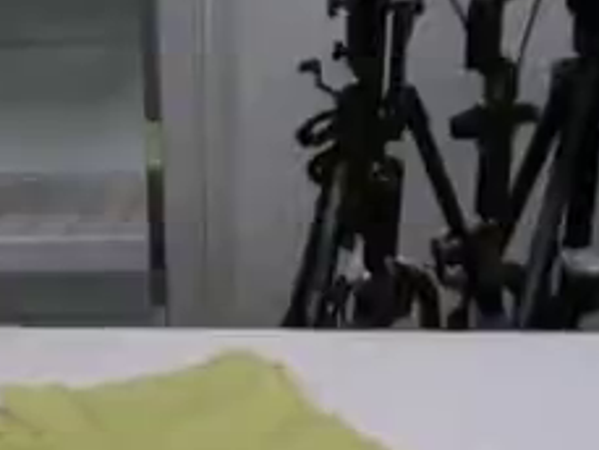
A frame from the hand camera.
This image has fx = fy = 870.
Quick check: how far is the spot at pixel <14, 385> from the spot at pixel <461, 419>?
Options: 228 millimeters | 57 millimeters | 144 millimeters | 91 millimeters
228 millimeters
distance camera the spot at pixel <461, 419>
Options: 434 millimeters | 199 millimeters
434 millimeters
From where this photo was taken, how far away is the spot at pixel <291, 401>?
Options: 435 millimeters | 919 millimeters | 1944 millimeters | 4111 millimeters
435 millimeters
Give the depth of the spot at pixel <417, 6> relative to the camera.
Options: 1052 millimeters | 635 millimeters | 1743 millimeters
1052 millimeters
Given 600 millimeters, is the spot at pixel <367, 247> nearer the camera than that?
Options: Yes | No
No
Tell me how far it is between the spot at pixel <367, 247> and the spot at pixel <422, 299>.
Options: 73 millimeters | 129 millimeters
129 millimeters
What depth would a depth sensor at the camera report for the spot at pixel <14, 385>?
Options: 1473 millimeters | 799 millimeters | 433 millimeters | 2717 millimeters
433 millimeters
